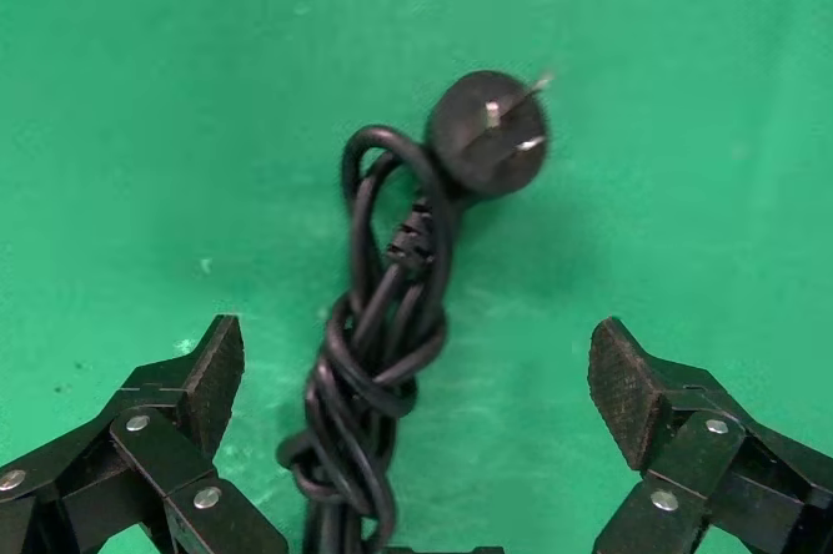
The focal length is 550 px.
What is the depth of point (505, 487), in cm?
20.8
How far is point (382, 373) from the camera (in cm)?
16.3
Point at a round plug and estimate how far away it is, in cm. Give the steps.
Position in the image: (486, 127)
Endpoints: (485, 196), (488, 71)
Size in pixels = √((488 − 485)² + (196 − 71)²) = 125 px
Physical size ≈ 3.5 cm
Distance from the camera = focal length × physical size ÷ size in pixels = 550 × 3.5 ÷ 125 = 15.4 cm
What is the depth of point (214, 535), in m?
0.08
